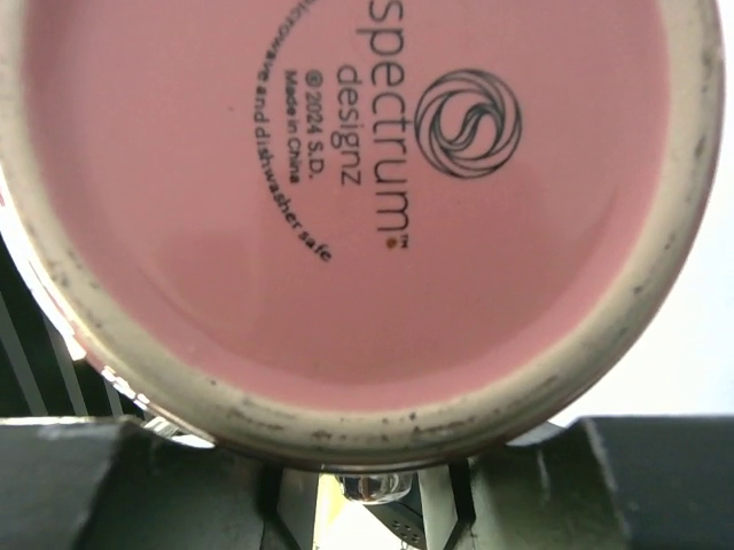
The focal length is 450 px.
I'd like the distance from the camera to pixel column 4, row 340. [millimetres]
1649 mm

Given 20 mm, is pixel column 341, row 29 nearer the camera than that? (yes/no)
no

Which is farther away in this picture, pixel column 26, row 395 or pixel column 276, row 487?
pixel column 26, row 395

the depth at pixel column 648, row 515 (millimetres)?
30 mm

